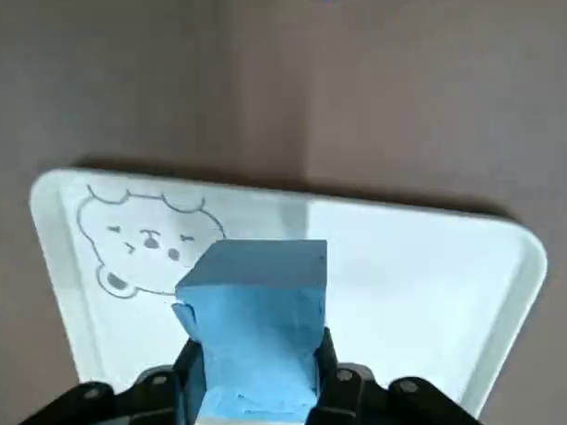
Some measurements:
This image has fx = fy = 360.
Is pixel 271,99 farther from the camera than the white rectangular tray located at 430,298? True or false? False
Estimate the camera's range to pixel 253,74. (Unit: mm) That's 176 mm.
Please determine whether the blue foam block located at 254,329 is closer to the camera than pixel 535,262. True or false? True
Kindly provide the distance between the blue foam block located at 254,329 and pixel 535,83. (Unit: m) roughly 0.161 m
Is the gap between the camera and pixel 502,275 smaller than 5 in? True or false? False
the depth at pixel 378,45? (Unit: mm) Roughly 162 mm.
